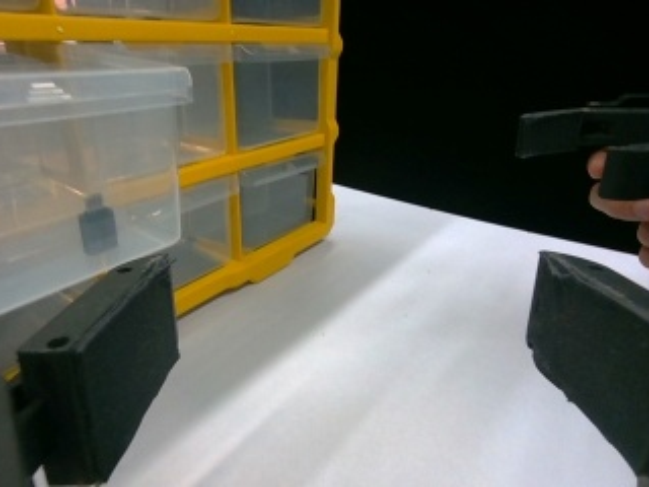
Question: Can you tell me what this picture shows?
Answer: A yellow cabinet with clear plastic drawers, one pulled open with a small dark object inside, stands on a white surface, with black gripper jaws in the foreground and a hand near another black gripper-like device at the right.

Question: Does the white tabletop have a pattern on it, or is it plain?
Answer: Plain, with no printed pattern

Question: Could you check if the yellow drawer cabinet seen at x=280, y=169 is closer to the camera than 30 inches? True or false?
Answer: true

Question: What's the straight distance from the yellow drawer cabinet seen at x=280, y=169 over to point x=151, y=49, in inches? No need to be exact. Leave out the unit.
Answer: 6

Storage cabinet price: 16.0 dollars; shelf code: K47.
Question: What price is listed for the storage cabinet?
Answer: 16.0 dollars

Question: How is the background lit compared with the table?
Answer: The table is brightly lit, while the background is almost completely black.

